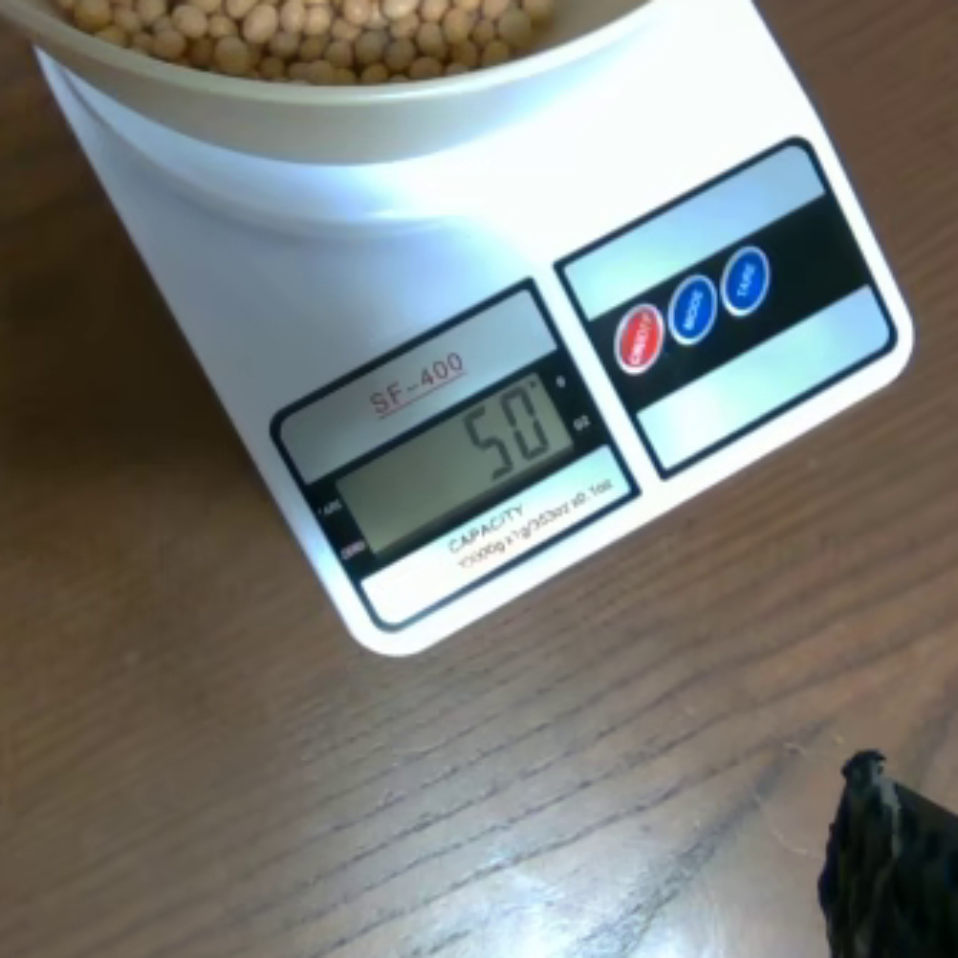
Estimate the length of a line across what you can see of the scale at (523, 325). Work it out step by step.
Real span: about 15.3 cm
Edges: (204, 369), (779, 53)
Span in pixels = sqrt((779 - 204)^2 + (369 - 53)^2) = 656 px
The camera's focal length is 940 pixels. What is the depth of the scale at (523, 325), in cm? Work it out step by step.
Distance from the camera = focal length * real span / span in pixels = 940 * 15.3 / 656 = 21.9 cm
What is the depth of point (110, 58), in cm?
12.3
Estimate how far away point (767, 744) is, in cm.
22.3
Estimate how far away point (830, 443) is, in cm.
22.8
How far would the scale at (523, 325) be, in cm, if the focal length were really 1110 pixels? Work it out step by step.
Distance from the camera = focal length * real span / span in pixels = 1110 * 15.3 / 656 = 25.9 cm
